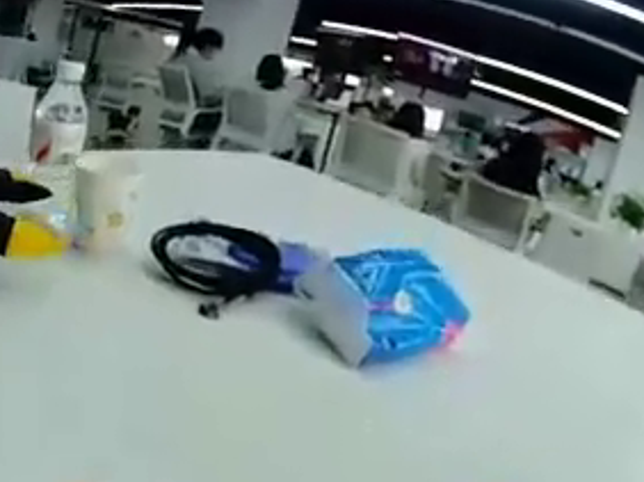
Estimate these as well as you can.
If a laser pointer held at the white paper cup put its dot on the blue tissue pack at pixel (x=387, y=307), in which direction across the image was it shining, left or right? Answer: Right
Suppose the image were accidentally flipped horizontally. Would the white paper cup then show up to the right or left of the blue tissue pack? Answer: Right
